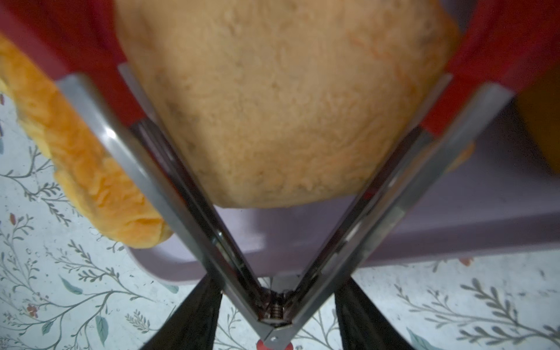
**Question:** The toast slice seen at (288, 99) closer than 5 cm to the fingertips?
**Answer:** no

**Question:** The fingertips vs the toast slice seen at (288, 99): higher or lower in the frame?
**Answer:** lower

